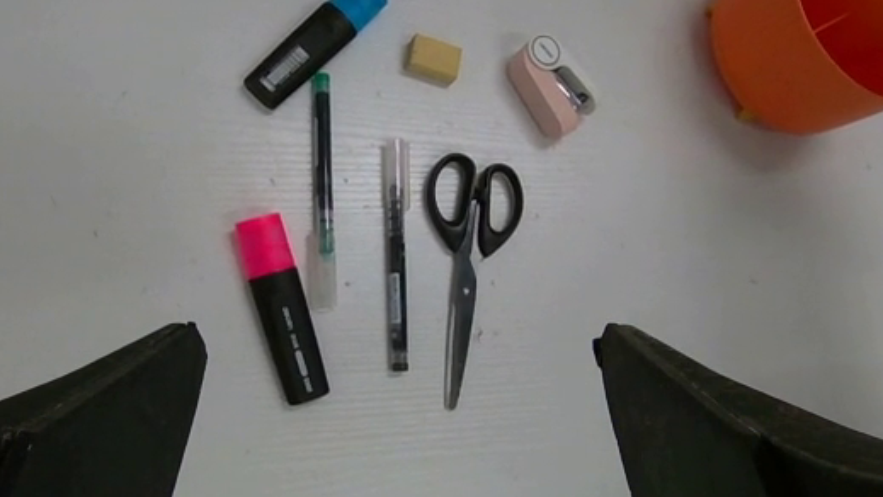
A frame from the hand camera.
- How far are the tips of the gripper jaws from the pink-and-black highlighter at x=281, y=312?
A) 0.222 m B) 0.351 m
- A) 0.222 m
